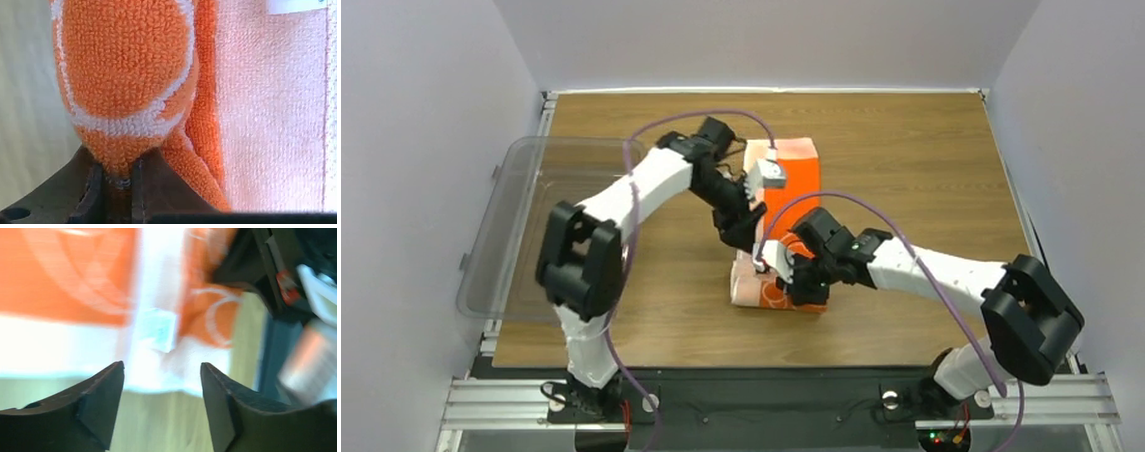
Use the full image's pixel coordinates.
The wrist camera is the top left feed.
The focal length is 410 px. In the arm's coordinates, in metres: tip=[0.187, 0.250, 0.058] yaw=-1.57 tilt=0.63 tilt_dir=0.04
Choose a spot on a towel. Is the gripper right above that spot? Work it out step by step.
Towel: pixel (126, 28)
Spot straight below the gripper: (128, 108)
Gap right in the image ≈ 0.004 m
Gap up in the image ≈ 0.043 m
Image right, in the arm's axes = (cos(yaw), sin(yaw)) = (cos(-1.57), sin(-1.57)) = (0.001, -1.000)
Image up, in the arm's axes = (-sin(yaw), cos(yaw)) = (1.000, 0.001)
Move = gap right × image right + gap up × image up = 0.004 × (0.001, -1.000) + 0.043 × (1.000, 0.001) = (0.043, -0.004) m
Goal = tip + move = (0.187, 0.250) + (0.043, -0.004) = (0.230, 0.246) m
Distance to move = √(0.043² + (-0.004)²) = 0.043 m
Lined up (within 0.02 m)? 0.043 ≥ 0.02, so no
